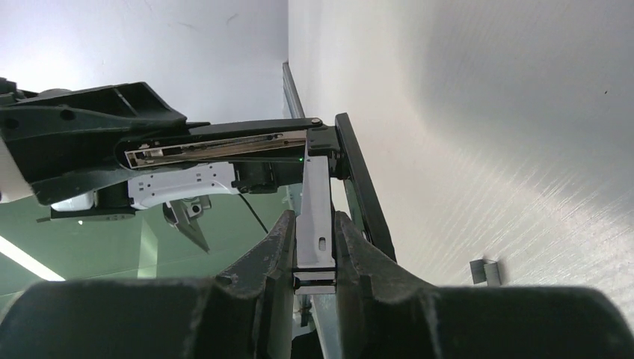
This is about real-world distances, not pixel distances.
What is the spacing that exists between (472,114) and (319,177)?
3.47 inches

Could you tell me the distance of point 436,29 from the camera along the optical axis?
0.19m

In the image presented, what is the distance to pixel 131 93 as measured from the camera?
266 millimetres

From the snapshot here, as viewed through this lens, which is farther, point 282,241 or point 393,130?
point 393,130

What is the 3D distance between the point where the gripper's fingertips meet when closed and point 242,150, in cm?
10.0

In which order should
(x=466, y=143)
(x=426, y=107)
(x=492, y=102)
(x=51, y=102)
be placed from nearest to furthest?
(x=492, y=102), (x=466, y=143), (x=426, y=107), (x=51, y=102)

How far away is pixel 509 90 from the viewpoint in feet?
0.47

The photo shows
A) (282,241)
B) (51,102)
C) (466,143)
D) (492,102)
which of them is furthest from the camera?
(51,102)

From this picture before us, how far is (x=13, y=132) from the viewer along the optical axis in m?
0.22

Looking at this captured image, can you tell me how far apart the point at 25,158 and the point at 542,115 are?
31.7cm

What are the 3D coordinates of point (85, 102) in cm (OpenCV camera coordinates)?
(-18.4, -6.1, 24.9)

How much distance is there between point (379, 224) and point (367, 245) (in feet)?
0.16

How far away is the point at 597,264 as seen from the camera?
117mm

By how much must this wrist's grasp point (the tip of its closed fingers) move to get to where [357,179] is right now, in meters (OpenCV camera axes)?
(0.022, -0.017, 0.020)

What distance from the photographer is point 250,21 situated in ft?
2.33

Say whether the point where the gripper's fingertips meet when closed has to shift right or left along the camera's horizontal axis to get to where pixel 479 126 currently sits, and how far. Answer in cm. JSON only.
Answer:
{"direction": "right", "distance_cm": 8.5}

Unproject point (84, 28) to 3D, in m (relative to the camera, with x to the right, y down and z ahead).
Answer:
(-0.472, -0.304, 0.638)

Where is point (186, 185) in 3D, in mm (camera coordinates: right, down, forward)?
(-249, 10, 599)

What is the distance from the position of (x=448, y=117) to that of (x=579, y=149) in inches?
3.16

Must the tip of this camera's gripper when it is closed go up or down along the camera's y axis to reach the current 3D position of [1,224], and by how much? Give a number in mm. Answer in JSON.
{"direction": "down", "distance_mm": 209}

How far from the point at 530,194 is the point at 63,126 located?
0.29 m

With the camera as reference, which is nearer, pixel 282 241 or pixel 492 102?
pixel 282 241

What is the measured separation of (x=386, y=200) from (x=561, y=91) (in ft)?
0.63

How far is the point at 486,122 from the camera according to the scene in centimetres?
16.1

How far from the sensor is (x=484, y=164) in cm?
16.7

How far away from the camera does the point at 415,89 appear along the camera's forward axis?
0.733ft

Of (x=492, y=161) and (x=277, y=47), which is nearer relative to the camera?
(x=492, y=161)
